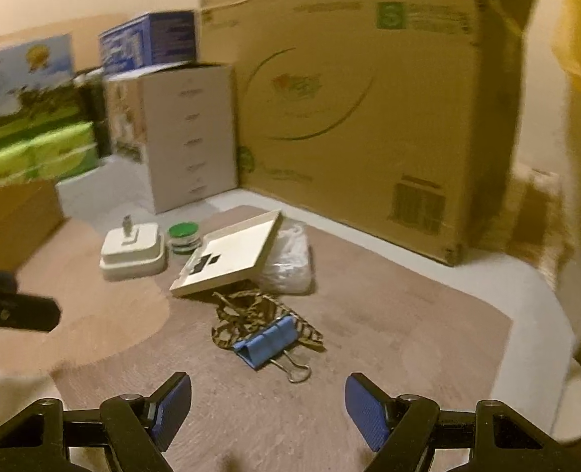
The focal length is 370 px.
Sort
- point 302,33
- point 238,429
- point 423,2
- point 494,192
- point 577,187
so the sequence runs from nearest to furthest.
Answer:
point 238,429, point 423,2, point 302,33, point 494,192, point 577,187

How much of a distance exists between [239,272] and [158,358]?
87 millimetres

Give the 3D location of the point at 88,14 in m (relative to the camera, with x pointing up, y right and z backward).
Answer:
(1.198, -0.998, -1.475)

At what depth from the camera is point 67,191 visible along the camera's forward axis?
556 millimetres

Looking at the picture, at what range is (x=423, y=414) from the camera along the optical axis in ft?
0.26

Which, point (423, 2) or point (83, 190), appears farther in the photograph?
point (83, 190)

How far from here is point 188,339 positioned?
260 millimetres

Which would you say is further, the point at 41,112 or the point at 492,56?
the point at 41,112

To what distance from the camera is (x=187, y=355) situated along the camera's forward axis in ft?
0.80

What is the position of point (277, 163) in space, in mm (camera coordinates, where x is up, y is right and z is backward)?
(92, -15, -469)

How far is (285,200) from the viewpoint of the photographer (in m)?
0.48

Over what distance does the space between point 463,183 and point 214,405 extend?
27.8 centimetres

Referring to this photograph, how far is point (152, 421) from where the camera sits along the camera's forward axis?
3.30 inches

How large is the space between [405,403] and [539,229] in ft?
1.55

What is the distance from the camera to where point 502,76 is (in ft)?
1.06

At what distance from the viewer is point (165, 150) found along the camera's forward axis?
435 mm

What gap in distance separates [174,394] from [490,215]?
0.45 meters

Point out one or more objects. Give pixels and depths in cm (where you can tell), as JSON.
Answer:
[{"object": "clear plastic bag", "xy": [290, 258]}, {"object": "adapter", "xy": [131, 253], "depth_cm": 32.4}]
